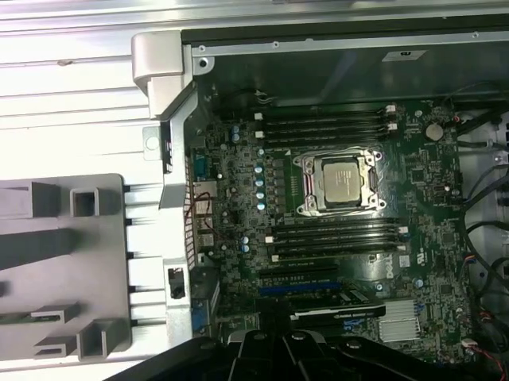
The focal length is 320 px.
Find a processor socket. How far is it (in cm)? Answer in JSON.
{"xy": [339, 182], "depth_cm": 35.3}
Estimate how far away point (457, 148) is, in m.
0.364
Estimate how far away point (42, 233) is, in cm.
31.6
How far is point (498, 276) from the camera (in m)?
0.354
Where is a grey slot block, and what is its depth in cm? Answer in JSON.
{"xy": [98, 339], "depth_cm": 33.9}
